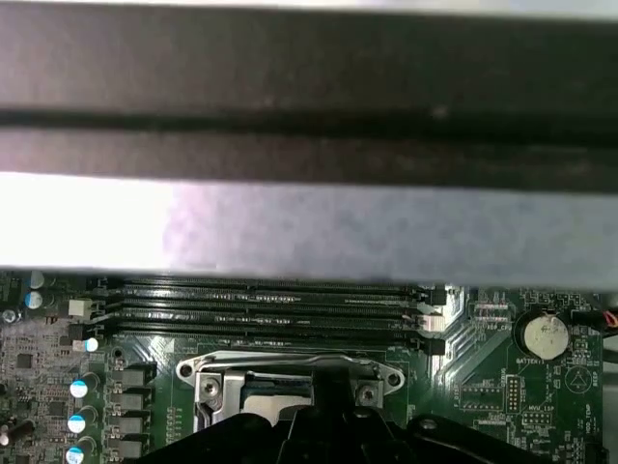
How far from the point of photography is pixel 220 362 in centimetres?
17.1

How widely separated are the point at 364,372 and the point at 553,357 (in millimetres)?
84

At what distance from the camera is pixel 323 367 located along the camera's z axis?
0.558 feet

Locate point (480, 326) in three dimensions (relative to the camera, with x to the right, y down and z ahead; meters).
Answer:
(0.079, 0.041, 0.175)

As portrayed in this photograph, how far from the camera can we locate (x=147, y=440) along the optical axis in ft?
0.563

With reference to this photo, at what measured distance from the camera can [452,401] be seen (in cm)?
17.3

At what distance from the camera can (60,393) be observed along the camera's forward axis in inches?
6.84

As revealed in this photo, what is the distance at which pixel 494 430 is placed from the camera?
173 mm

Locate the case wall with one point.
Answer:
(310, 96)

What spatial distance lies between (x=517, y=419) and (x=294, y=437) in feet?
0.426

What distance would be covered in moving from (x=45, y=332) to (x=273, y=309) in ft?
0.349

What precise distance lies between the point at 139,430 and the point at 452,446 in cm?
13.4

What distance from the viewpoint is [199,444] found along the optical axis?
0.310 ft

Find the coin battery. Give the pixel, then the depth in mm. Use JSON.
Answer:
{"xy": [544, 335], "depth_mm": 168}

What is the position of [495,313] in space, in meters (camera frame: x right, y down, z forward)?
(0.086, 0.035, 0.175)

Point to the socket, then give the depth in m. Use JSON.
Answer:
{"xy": [290, 381], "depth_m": 0.169}

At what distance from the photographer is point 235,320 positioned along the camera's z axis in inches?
6.83
